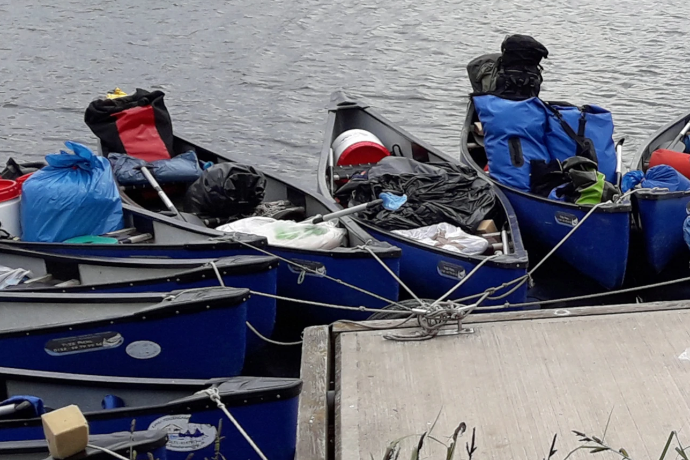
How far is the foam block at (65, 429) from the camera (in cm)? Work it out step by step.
Edges: (60, 408), (73, 456)
Physical span ≈ 18.5 cm
Span in pixels = √((73 − 60)² + (456 − 408)²) = 50 px
Focal length ≈ 1070 px
Distance from the camera = focal length × physical span / span in pixels = 1070 × 18.5 / 50 = 395.9 cm
